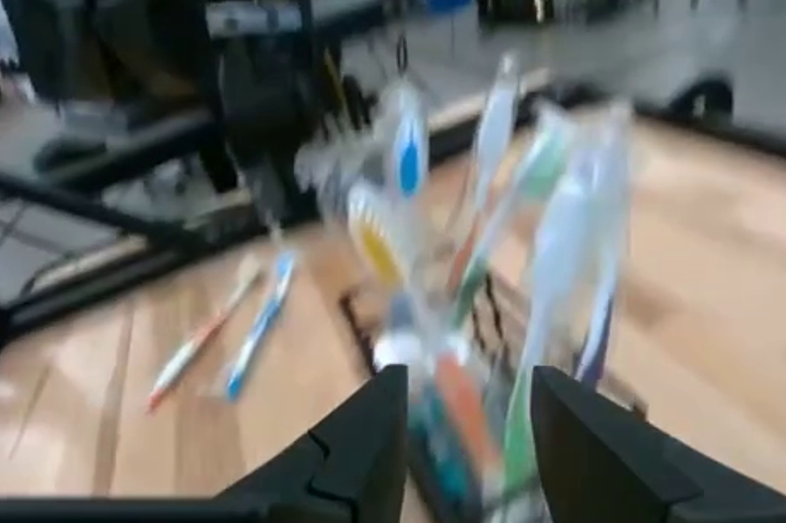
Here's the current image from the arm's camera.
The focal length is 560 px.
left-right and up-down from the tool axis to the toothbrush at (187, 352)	8.0 inches left and 6.0 inches down
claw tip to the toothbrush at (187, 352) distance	16.0 inches
